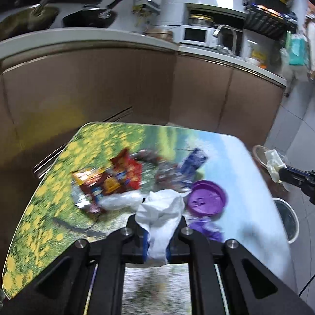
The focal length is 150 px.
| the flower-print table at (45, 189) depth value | 26.6 cm. |
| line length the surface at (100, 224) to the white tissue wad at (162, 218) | 19.1 cm. |
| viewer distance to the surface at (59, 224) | 21.2 cm. |
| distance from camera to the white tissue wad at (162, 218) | 8.8 cm. |
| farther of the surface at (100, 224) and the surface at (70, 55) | The surface at (70, 55). |
